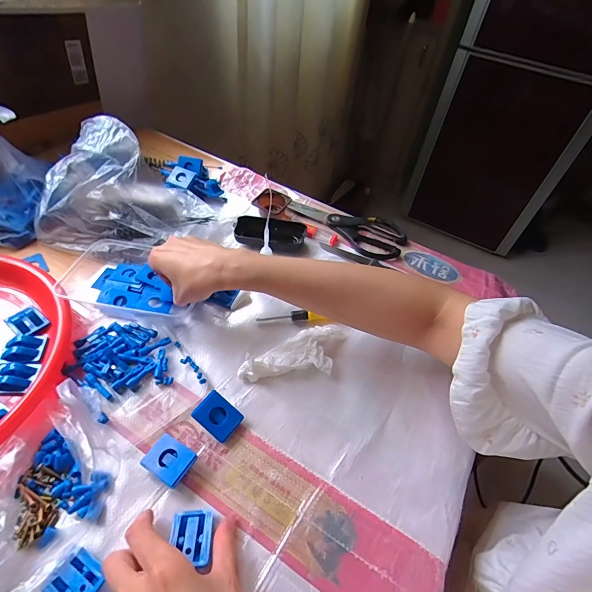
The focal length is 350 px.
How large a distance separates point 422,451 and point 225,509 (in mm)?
206

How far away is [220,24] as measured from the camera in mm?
909

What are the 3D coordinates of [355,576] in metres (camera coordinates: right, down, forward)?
(0.050, 0.237, 0.297)

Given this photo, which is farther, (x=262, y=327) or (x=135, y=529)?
(x=262, y=327)

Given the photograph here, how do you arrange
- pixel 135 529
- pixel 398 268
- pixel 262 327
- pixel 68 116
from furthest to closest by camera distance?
pixel 68 116 > pixel 398 268 > pixel 262 327 > pixel 135 529

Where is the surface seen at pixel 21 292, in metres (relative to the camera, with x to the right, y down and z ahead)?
(-0.352, -0.004, 0.453)

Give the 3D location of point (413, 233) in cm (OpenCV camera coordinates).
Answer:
(69.7, -37.1, 208.4)

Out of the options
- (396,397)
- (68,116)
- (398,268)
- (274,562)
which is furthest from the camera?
(68,116)

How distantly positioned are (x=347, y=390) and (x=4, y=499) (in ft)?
1.089

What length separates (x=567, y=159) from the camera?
6.442ft

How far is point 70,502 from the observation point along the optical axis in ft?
1.045

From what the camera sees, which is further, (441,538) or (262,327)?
(262,327)

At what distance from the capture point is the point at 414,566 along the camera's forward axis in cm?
30.5

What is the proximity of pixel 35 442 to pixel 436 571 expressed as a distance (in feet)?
1.267

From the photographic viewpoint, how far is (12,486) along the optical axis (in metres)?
0.309

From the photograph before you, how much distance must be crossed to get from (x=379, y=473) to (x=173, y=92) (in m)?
1.104

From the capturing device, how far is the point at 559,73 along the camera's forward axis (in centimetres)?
147.3

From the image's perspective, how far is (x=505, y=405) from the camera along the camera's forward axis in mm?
318

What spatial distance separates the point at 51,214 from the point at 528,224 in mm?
2575

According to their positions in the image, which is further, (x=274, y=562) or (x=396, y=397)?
(x=396, y=397)

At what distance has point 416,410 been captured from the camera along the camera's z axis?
40.0cm

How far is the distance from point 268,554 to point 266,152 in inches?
51.08

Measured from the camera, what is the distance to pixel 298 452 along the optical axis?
0.361 meters
